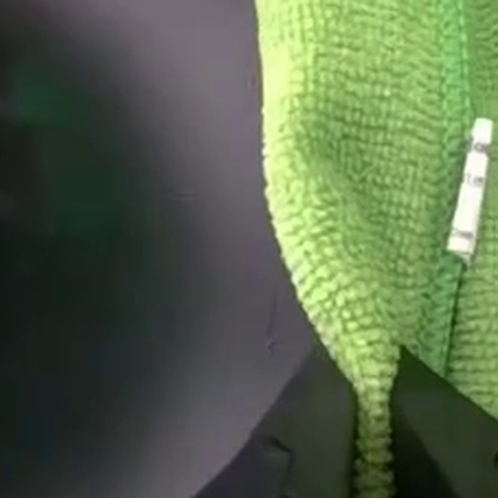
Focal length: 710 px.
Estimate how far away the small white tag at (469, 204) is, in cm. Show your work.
Physical size ~ 2.5 cm
Edge pixels: (458, 257), (488, 120)
Size in pixels = sqrt((488 - 458)**2 + (257 - 120)**2) = 140 px
Depth = focal length * physical size / size in pixels = 710 * 2.5 / 140 = 12.7 cm
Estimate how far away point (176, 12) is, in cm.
20.4
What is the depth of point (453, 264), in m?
0.12
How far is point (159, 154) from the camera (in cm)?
20.3
